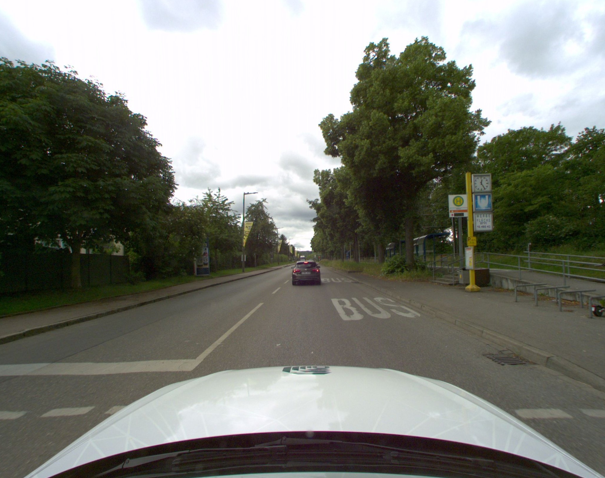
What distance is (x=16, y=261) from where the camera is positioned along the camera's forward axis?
1266 centimetres

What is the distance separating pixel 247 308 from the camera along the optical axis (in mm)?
9240

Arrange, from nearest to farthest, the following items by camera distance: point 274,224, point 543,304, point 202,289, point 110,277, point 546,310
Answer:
point 546,310 < point 543,304 < point 202,289 < point 110,277 < point 274,224

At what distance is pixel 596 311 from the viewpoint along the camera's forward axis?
673cm

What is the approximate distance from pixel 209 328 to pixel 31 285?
40.4 feet

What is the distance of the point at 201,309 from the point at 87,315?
3.29m

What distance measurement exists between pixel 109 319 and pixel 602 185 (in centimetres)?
3118

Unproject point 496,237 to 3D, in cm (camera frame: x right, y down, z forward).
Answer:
(2244, -8, 3346)

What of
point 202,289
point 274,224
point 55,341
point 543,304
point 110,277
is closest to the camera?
point 55,341

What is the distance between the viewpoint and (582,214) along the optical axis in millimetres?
23779

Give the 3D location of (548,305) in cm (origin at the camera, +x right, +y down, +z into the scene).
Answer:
(693, 187, 800)

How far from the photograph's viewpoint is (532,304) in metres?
8.14

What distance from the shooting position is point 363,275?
2348 cm

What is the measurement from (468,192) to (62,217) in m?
17.9

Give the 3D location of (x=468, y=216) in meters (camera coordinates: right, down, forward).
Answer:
(6.70, -0.88, 11.68)

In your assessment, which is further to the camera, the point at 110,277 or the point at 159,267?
the point at 159,267

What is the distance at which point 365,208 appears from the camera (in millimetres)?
19039

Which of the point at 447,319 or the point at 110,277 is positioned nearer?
the point at 447,319

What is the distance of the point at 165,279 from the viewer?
68.5 feet

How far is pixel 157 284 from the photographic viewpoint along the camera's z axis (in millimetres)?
18814

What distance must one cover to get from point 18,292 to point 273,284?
480 inches

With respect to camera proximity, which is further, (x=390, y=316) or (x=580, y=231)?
(x=580, y=231)

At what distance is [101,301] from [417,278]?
15.7 metres
